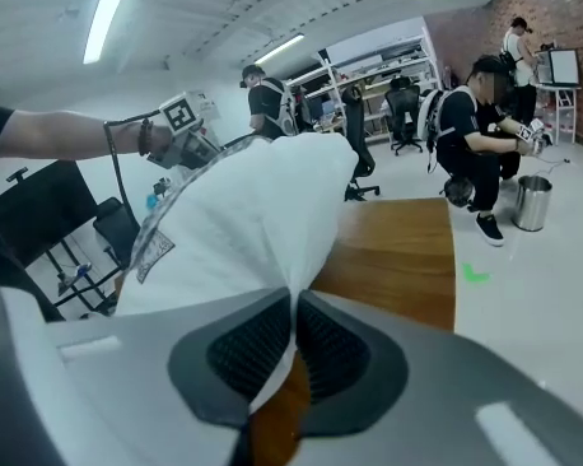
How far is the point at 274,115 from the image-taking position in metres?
1.334

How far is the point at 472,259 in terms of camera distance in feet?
2.912

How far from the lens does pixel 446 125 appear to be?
0.926m

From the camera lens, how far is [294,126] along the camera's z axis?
141.8 centimetres

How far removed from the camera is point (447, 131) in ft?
3.074

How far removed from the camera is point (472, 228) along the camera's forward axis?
40.16 inches

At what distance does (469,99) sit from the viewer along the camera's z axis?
72.7cm
